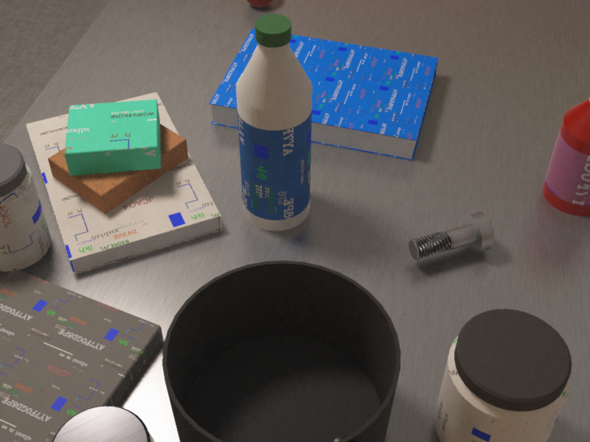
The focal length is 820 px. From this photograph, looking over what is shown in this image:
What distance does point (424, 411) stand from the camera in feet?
2.159

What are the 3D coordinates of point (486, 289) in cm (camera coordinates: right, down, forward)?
(17.5, 6.2, 74.7)

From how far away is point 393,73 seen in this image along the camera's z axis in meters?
0.932

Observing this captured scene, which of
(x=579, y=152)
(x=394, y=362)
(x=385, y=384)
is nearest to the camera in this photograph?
(x=394, y=362)

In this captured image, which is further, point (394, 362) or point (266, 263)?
point (266, 263)

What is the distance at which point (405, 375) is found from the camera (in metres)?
0.682

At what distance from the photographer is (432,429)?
647 mm

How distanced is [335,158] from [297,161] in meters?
0.138

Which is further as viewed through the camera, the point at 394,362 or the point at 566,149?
the point at 566,149

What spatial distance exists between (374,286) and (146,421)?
237 millimetres

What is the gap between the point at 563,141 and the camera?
0.775 meters

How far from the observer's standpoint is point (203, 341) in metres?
0.660

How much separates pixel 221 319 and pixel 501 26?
60.7cm

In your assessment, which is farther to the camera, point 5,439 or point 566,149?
point 566,149

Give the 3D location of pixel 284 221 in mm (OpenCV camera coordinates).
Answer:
(-10, 0, 789)

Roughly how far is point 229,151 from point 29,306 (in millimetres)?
278

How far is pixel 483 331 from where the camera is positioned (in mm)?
586

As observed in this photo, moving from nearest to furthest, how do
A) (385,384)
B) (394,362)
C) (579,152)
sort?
(394,362) < (385,384) < (579,152)

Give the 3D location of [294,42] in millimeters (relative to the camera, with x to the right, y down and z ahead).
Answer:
(0, -213, 975)

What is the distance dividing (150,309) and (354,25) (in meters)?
0.508

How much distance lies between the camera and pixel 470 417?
57.7cm

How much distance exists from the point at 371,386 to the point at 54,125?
0.451 meters

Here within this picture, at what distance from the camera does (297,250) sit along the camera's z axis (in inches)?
30.72
